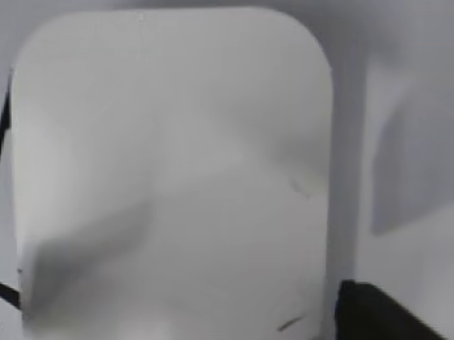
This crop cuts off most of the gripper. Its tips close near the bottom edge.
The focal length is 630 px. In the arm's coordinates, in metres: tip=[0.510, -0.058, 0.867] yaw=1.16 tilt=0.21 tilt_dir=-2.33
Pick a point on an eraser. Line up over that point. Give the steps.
Eraser: pixel (166, 257)
Where the gripper would land: (158, 319)
Gap right in the image ~ 0.002 m
Gap up in the image ~ 0.013 m
Image right, in the arm's axes = (cos(yaw), sin(yaw)) = (cos(1.16), sin(1.16)) = (0.399, 0.917)
Image up, in the arm's axes = (-sin(yaw), cos(yaw)) = (-0.917, 0.399)
Move = gap right * image right + gap up * image up = 0.002 * (0.399, 0.917) + 0.013 * (-0.917, 0.399) = (-0.011, 0.007) m
Target = tip + move = (0.510, -0.058) + (-0.011, 0.007) = (0.499, -0.051) m
Distance to move = sqrt((-0.011)**2 + 0.007**2) = 0.013 m
Lined up to begin with (within 0.02 m)? 0.013 < 0.02, so yes
